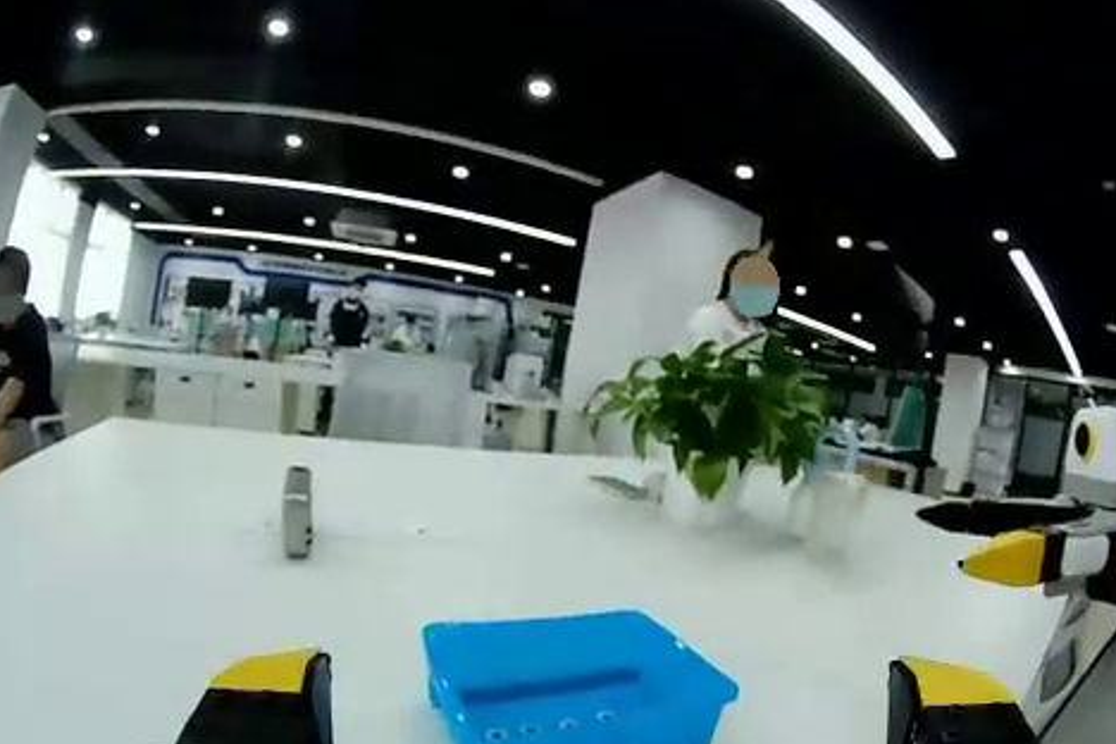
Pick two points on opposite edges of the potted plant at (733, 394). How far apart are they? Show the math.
Real size ≈ 25.3 cm
Edge pixels: (672, 456), (783, 345)
Apparent size = √((783 - 672)² + (456 - 345)²) = 157 px
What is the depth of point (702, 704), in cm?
25.3
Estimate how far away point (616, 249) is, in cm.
319.5
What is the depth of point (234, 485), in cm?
56.2
